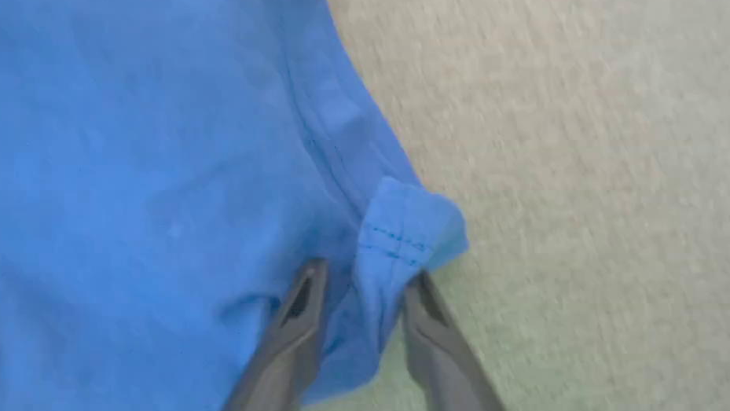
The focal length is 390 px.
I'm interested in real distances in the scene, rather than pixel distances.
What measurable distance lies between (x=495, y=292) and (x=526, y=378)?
27mm

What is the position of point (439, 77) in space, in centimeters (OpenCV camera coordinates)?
(2.7, -4.7, 14.4)

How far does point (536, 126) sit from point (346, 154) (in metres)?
0.069

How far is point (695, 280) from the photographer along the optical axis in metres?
0.124

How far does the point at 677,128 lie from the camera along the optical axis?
0.143 metres

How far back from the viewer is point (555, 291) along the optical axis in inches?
4.78

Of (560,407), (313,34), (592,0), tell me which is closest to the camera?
(560,407)

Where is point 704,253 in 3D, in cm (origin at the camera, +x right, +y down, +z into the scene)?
(11.4, 1.6, 12.7)

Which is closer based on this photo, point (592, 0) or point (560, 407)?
point (560, 407)

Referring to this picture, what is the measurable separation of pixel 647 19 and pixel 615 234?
9.8cm

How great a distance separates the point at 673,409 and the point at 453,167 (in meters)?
0.098

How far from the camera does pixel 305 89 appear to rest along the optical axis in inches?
4.97

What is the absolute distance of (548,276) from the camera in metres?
0.123

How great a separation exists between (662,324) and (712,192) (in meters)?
0.054

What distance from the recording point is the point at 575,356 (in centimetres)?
11.5

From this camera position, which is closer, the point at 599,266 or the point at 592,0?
the point at 599,266

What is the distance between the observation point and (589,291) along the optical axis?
0.122 m

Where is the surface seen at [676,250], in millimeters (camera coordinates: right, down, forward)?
(105, 15, 129)

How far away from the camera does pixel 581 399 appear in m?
0.111

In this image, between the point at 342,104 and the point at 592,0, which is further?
the point at 592,0

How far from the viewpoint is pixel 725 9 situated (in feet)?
0.541

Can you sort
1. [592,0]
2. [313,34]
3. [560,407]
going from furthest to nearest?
[592,0], [313,34], [560,407]
